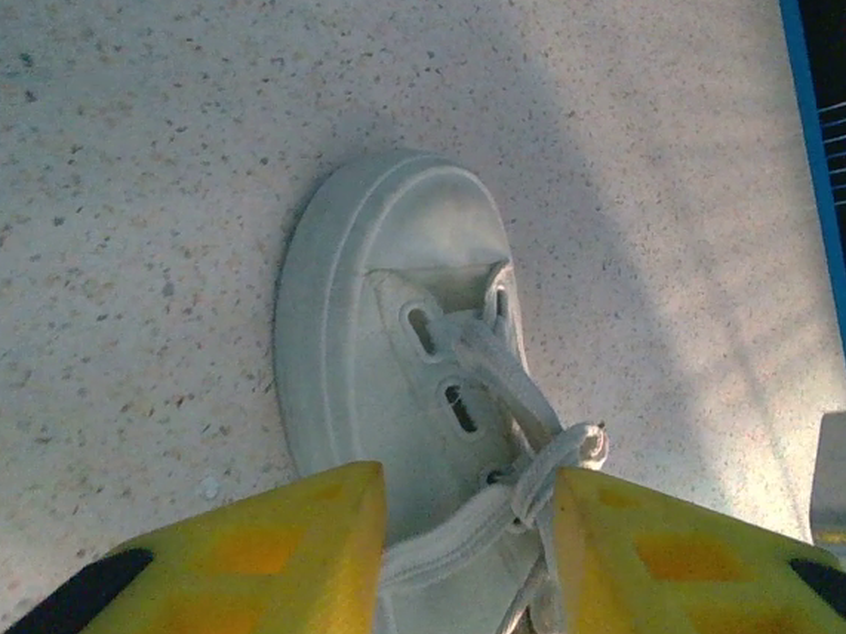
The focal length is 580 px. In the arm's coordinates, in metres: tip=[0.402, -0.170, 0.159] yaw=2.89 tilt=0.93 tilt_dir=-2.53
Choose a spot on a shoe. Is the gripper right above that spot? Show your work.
Shoe: at (399, 356)
Spot straight below the gripper: (200, 437)
Gap right in the picture ≈ 0.050 m
Gap up in the picture ≈ 0.029 m
Picture right, in the arm's axes = (cos(yaw), sin(yaw)) = (cos(2.89), sin(2.89)) = (-0.969, 0.249)
Picture up, in the arm's axes = (-sin(yaw), cos(yaw)) = (-0.249, -0.969)
Move = gap right × picture right + gap up × picture up = 0.050 × (-0.969, 0.249) + 0.029 × (-0.249, -0.969) = (-0.056, -0.016) m
Target = tip + move = (0.402, -0.170) + (-0.056, -0.016) = (0.346, -0.186) m
Length of the move = √((-0.056)² + (-0.016)²) = 0.058 m
Lined up (within 0.02 m)? 0.058 ≥ 0.02, so no
